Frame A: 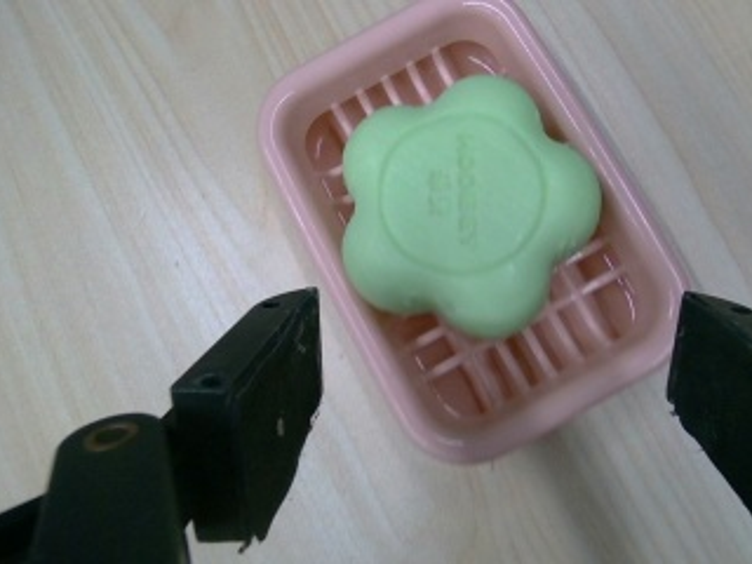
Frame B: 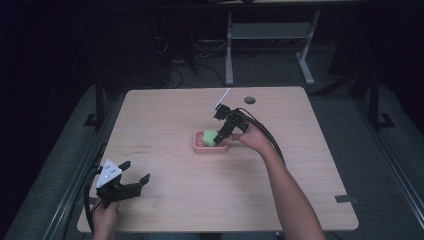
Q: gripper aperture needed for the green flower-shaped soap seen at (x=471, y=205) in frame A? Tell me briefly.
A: It measures about 2.5 inches.
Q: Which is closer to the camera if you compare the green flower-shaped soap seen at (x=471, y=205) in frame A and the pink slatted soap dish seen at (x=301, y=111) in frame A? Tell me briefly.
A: That's the green flower-shaped soap.
